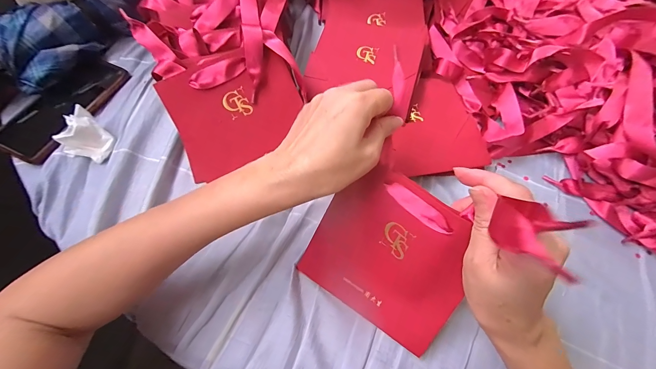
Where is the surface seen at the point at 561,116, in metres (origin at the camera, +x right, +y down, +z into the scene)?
(0.275, -0.080, 0.337)

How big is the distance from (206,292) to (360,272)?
0.154 metres

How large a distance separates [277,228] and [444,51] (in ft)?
1.130

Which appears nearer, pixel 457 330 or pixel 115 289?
pixel 115 289

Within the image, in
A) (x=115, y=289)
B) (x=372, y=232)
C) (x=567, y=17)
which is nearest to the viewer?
(x=115, y=289)

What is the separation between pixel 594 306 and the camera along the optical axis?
287 millimetres

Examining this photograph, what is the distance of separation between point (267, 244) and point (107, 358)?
85.7cm

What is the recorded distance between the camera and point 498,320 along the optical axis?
0.195 metres

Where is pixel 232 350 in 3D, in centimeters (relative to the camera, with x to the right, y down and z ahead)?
(-8.9, 15.5, 26.6)

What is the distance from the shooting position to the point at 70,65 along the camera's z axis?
39.6 centimetres

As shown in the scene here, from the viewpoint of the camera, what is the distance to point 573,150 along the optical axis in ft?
1.130

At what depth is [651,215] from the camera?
311mm

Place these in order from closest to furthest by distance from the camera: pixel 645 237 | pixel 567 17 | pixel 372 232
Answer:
pixel 372 232 < pixel 645 237 < pixel 567 17

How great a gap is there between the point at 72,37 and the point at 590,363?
2.315ft

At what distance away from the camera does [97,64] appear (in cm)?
42.5

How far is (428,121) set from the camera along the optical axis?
1.187ft

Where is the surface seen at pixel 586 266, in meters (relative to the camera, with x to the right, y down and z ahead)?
(0.275, 0.088, 0.304)

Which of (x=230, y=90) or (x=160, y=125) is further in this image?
(x=160, y=125)

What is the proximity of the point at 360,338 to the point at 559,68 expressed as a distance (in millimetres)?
406

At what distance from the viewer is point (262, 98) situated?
0.332 metres

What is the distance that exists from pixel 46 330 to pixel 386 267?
0.842ft

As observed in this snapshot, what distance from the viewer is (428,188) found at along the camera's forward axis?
0.343m

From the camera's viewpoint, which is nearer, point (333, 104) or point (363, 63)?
point (333, 104)
